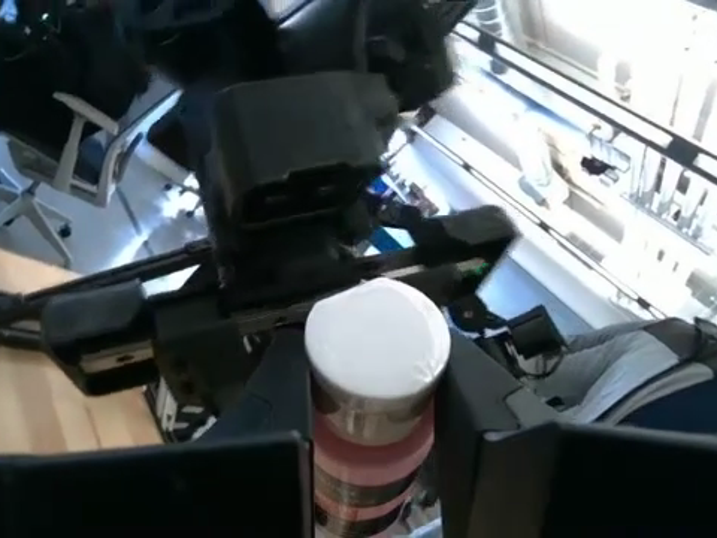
Could a parallel gripper set to 7 cm close around the white cap? Answer: yes
